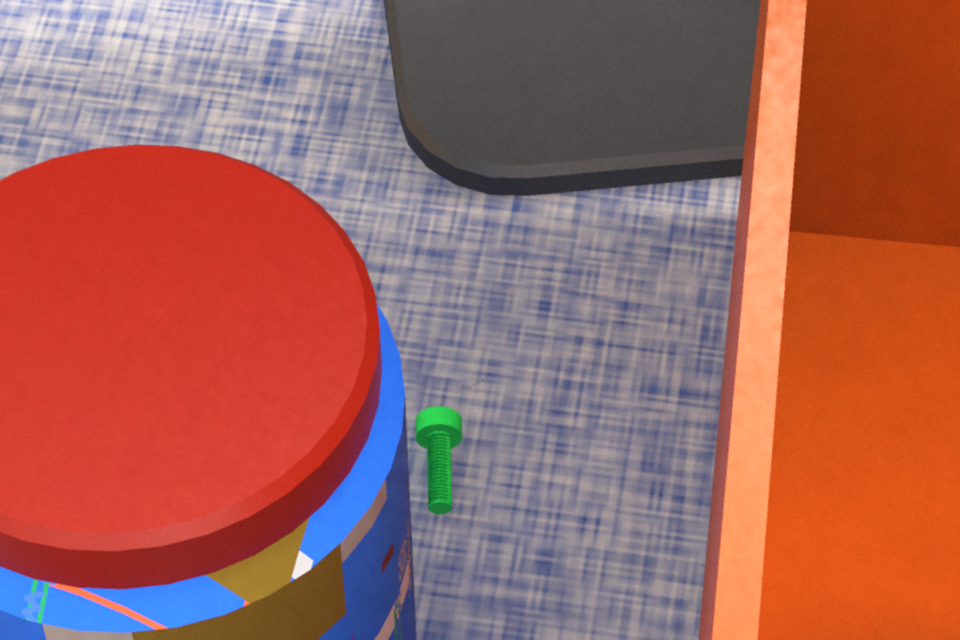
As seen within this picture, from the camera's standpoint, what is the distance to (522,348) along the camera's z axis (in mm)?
577

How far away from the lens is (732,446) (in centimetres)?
35.5

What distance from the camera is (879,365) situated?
1.871 ft

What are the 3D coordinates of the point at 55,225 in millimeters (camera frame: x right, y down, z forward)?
(-70, -16, 453)

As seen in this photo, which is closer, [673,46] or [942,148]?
[942,148]

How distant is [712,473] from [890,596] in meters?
0.045

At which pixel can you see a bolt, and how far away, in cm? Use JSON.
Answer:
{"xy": [439, 443], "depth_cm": 55.4}

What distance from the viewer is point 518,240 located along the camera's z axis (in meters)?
0.595

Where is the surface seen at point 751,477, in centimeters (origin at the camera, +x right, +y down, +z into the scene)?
(3.5, 2.0, 35.3)

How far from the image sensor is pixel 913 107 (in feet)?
1.825

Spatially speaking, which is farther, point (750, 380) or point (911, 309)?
point (911, 309)

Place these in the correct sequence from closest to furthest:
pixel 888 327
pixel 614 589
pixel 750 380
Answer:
1. pixel 750 380
2. pixel 614 589
3. pixel 888 327

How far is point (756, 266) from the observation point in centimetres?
37.3

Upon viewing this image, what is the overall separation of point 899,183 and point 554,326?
78 mm

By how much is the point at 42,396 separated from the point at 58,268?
26 mm

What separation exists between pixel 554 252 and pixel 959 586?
0.116m

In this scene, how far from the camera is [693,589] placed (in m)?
0.541

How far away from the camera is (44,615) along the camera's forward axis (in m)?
0.430
